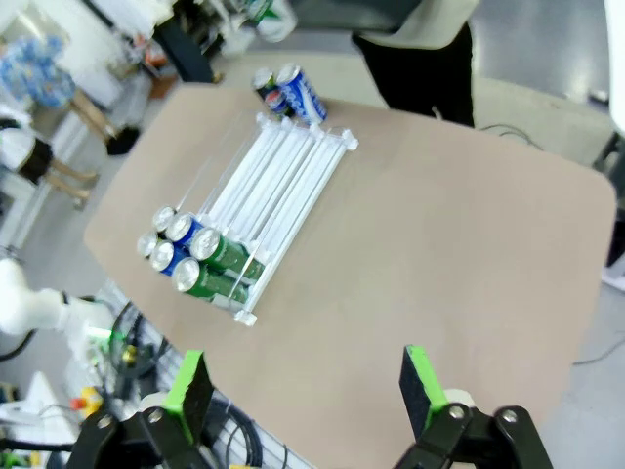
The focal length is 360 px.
> I'd like to know the width of the green can located at x=191, y=278. Roughly is fine.
4 cm.
> How far do you reckon the green can located at x=191, y=278 is from the blue can located at x=166, y=256? Roughly is fine.
7 cm.
> camera to the green can located at x=191, y=278 distance pls
Roughly is fine.
48 cm.
